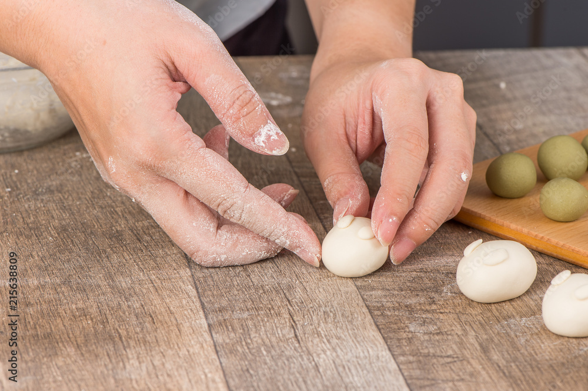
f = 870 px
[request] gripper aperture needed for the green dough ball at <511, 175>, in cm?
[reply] 2.9 cm
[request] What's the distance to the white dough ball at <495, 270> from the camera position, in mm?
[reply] 410 mm
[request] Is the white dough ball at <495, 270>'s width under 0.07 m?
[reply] yes
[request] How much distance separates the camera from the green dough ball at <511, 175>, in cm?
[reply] 48.9 cm
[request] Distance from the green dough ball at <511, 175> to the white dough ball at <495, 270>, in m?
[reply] 0.096 m
